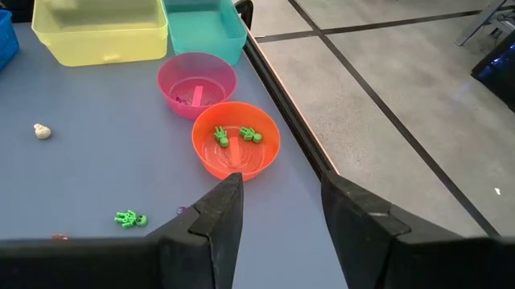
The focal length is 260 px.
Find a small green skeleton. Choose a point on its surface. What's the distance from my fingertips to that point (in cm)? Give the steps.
Where the fingertips would meet: pixel (282, 187), depth ≈ 10.9 cm
Small green skeleton: pixel (131, 220), depth ≈ 30.0 cm
Ahead = object depth - fingertip depth = 30.0 - 10.9 = 19.1 cm
Right of the fingertips ≈ -15.5 cm
Down from the fingertips ≈ 7.1 cm
Straight-line distance = √(ahead² + right² + down²) = √(19.1² + (-15.5)² + 7.1²) = 25.6 cm
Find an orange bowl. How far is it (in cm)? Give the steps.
Location: (247, 156)
Opposite edges: (199, 158), (272, 121)
Size in pixels = √((272 - 199)² + (158 - 121)²) = 82 px
Actual size ≈ 11.5 cm
Distance = focal length × actual size / size in pixels = 260 × 11.5 / 82 = 36.5 cm
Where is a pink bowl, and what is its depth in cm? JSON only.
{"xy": [197, 81], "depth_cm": 44.8}
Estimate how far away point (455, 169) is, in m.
1.550
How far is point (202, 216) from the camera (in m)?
0.069
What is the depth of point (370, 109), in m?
1.705
